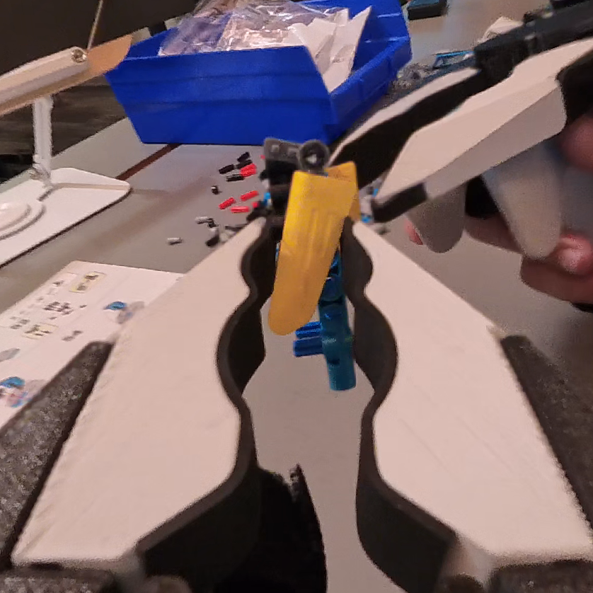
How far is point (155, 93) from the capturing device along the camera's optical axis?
62.8 centimetres

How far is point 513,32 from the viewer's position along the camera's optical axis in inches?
8.95

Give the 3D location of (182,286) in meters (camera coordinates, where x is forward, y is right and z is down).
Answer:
(0.108, -0.021, -0.002)

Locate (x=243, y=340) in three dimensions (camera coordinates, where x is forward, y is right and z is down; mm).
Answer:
(101, -9, 7)

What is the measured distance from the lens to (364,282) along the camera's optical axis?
0.395 ft

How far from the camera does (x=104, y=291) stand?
1.400 ft

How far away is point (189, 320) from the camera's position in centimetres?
9.9

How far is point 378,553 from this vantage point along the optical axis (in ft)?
0.256

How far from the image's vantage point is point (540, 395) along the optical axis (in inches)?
3.26

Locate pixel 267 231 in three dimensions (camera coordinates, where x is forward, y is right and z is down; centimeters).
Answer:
(12.4, -0.6, -1.5)

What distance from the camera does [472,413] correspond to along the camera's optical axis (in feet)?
0.264

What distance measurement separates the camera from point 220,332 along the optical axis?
9.6 centimetres
